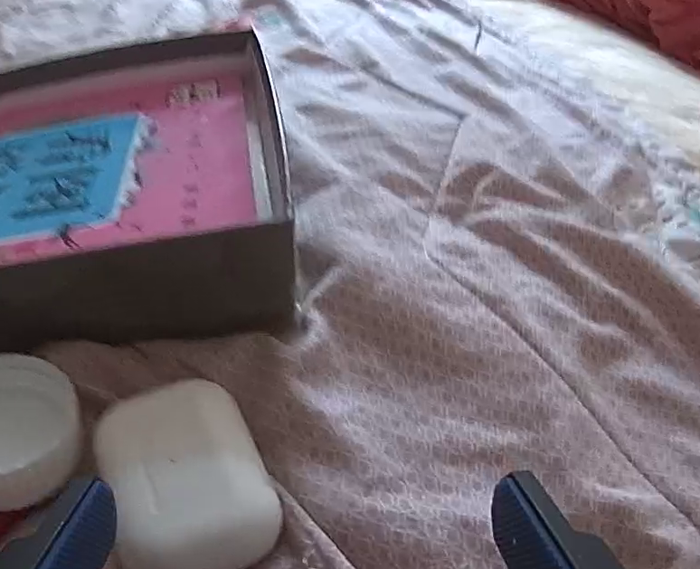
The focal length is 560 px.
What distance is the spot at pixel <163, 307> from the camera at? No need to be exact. 7 in
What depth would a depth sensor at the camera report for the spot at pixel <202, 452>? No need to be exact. 5 in
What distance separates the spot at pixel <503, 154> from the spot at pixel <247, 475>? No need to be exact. 8 in
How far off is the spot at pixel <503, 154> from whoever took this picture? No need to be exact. 11 in
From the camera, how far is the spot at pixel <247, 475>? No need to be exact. 5 in
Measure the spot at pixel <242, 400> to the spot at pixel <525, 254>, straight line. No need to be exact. 5 in
